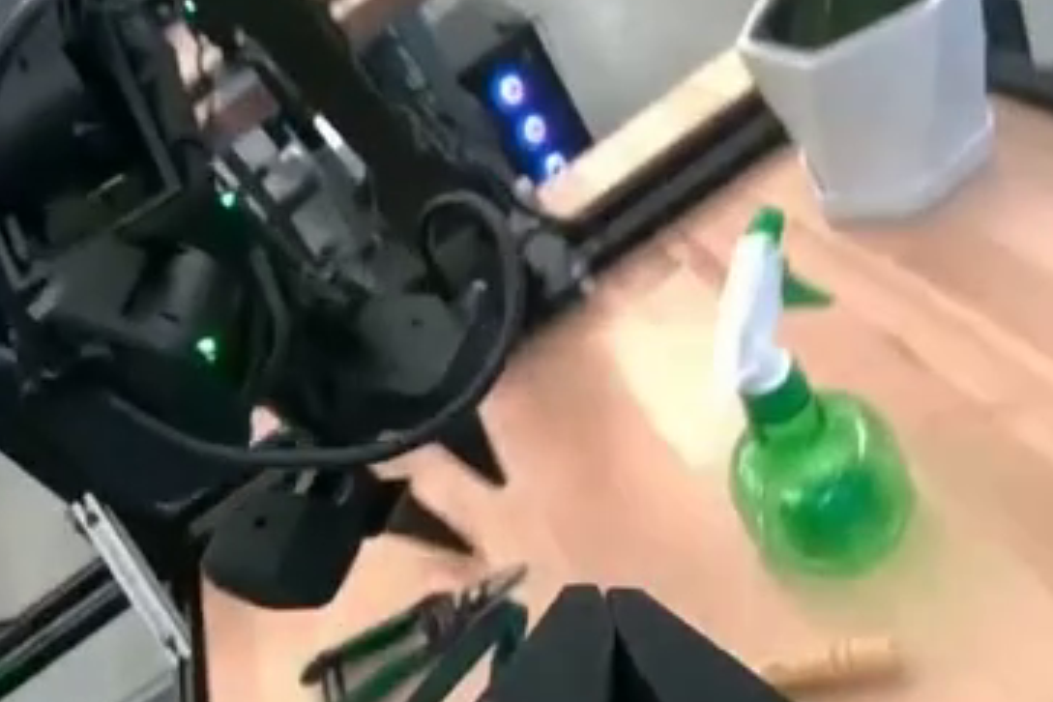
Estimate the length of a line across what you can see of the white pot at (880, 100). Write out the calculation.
True span ≈ 13.2 cm
Opposite edges: (767, 102), (983, 80)
Apparent span = √((983 - 767)² + (102 - 80)²) = 217 px
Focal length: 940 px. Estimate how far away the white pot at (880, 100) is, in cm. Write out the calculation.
Depth = focal length × true span / apparent span = 940 × 13.2 / 217 = 57.2 cm
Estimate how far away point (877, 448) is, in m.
0.46
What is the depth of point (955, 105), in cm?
57.9
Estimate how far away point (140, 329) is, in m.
0.28
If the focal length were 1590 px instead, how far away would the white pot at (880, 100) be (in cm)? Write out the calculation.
Depth = focal length × true span / apparent span = 1590 × 13.2 / 217 = 96.7 cm
